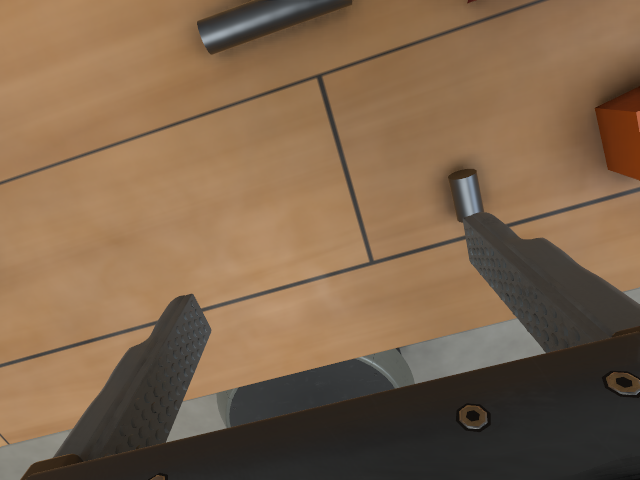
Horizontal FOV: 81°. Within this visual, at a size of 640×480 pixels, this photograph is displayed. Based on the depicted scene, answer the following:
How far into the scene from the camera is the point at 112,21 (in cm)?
19.3

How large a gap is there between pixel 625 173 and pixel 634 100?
40 mm

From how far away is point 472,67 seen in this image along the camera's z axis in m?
0.203

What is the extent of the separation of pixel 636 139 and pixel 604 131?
0.023 metres

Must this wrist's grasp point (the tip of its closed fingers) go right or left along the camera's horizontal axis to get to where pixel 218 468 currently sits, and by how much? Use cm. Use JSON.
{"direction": "left", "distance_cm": 2.0}

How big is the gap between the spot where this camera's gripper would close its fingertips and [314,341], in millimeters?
137

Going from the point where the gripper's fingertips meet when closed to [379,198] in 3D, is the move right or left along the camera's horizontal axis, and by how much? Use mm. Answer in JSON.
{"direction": "right", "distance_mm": 33}

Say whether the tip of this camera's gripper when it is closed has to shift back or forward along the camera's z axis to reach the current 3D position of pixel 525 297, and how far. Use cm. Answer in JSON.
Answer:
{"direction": "back", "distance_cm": 4.9}

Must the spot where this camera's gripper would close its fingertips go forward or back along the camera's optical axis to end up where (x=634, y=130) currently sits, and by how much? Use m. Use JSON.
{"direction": "forward", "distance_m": 0.039}

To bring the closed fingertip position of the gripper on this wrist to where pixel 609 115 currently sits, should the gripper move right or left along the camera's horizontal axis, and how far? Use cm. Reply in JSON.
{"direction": "right", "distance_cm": 15.4}

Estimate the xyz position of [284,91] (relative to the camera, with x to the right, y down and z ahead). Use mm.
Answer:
(-20, -82, 207)

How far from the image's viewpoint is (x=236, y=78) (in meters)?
0.204

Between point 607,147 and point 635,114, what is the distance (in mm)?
34

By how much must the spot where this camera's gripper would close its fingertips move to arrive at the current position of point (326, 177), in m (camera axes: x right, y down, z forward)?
(0.000, -0.053, 0.075)

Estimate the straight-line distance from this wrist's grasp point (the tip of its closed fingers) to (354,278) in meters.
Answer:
0.105

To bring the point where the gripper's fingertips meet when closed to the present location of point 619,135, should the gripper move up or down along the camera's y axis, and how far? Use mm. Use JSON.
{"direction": "up", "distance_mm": 72}

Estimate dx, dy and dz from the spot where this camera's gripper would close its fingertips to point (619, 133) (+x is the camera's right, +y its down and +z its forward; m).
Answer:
(0.158, -0.073, 0.051)

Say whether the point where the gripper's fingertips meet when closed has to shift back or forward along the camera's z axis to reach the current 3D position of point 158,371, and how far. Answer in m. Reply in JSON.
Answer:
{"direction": "back", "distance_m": 0.034}

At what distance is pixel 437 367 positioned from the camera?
124.6 centimetres

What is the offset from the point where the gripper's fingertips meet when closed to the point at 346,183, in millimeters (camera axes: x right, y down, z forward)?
(12, -50, 76)
